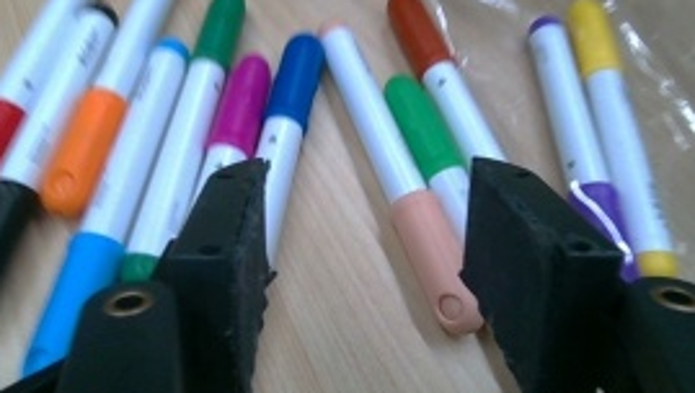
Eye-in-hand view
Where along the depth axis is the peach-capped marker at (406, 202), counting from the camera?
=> about 18.8cm
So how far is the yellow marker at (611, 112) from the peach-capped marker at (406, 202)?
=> about 9.4cm
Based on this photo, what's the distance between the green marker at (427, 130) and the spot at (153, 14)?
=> about 12.1cm
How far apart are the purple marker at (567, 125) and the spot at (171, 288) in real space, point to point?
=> about 18.4cm
